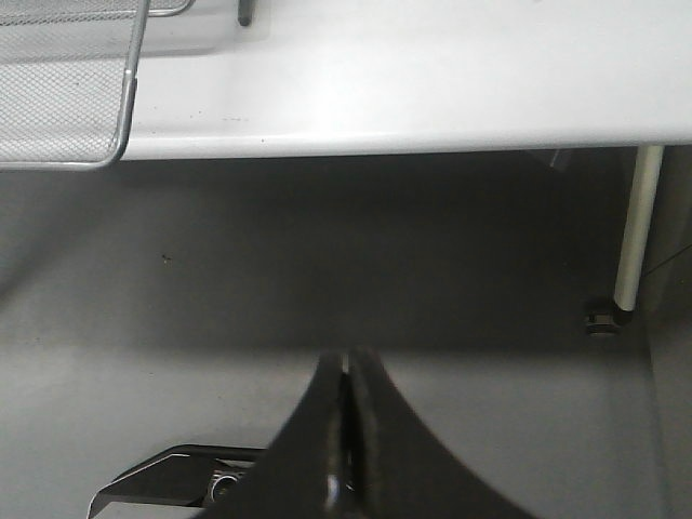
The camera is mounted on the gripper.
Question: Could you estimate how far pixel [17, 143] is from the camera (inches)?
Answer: 17.5

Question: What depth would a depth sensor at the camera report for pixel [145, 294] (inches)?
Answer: 47.9

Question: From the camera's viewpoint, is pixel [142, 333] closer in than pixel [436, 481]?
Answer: no

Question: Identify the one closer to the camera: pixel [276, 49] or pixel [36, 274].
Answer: pixel [276, 49]

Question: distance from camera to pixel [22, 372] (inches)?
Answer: 47.5

